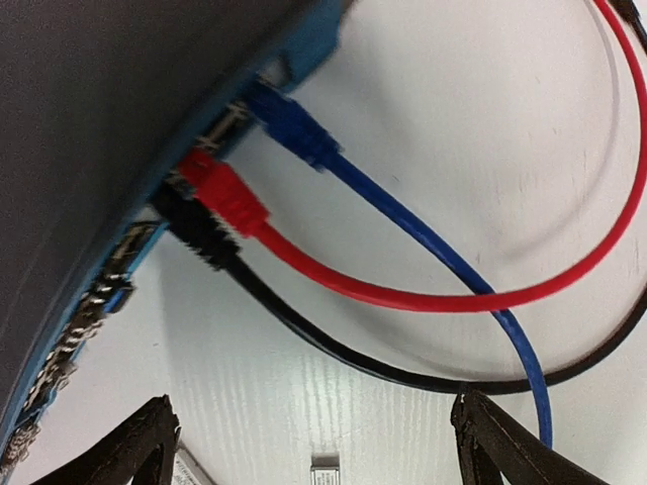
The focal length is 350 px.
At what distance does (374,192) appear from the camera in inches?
4.11

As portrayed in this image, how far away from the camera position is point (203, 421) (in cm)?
14.0

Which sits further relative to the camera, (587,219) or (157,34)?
(587,219)

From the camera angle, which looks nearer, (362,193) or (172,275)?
(362,193)

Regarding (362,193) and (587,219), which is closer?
(362,193)

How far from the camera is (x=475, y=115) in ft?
0.415

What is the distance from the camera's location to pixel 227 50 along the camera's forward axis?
8.5 centimetres

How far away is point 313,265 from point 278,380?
6.2 cm

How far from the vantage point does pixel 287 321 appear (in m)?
0.119

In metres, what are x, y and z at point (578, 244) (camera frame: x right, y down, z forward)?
(0.121, 0.000, 0.129)

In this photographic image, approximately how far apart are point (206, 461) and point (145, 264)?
10.0 centimetres

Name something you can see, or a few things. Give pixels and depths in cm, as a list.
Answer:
- blue plug [292, 126]: 9.8 cm
- black plug [192, 232]: 10.3 cm
- red plug [222, 193]: 9.9 cm

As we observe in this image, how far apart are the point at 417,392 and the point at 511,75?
0.145 metres

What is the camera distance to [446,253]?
108 millimetres

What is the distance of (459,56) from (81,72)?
0.145m

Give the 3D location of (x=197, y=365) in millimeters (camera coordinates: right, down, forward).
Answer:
(-51, 52, 137)

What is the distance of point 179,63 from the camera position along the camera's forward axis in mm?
85

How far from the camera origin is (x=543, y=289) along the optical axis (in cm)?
11.0
